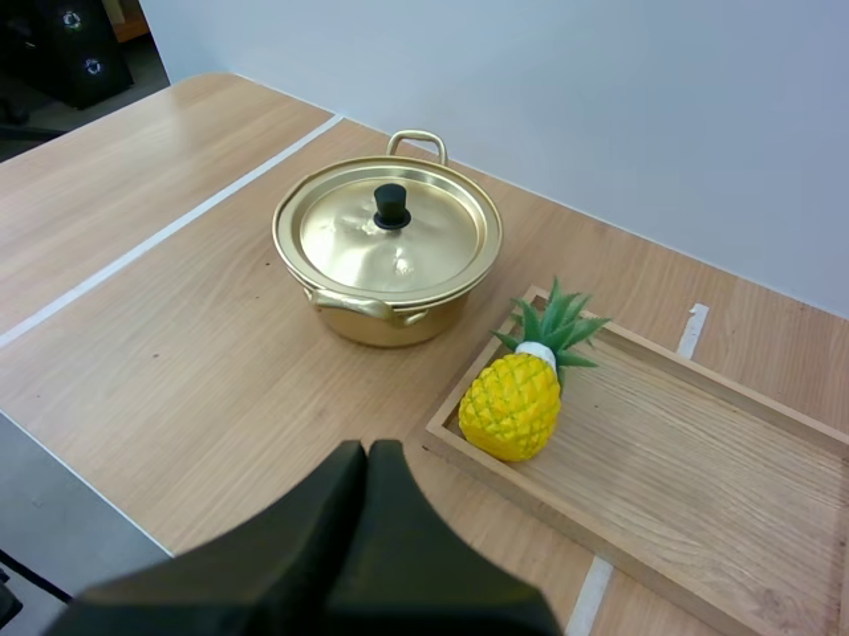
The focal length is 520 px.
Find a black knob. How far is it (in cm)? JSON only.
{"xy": [390, 204], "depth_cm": 36.2}
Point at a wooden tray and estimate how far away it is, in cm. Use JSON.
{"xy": [690, 465], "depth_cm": 34.1}
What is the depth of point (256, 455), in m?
0.341
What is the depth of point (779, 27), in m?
0.343
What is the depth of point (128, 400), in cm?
36.3
